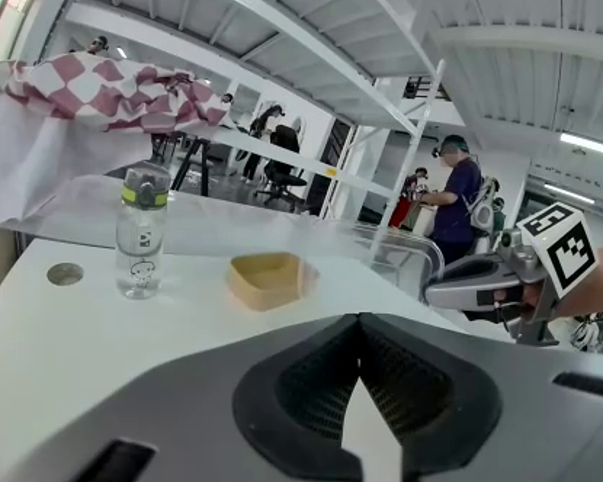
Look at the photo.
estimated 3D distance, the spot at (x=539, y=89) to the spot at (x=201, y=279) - 135.0 inches
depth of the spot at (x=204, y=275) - 16.2 inches
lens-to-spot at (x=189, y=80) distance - 22.2 inches
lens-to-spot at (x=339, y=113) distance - 55.4 inches
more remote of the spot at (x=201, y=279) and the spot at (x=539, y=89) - The spot at (x=539, y=89)
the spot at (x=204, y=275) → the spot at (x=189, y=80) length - 23.2 inches
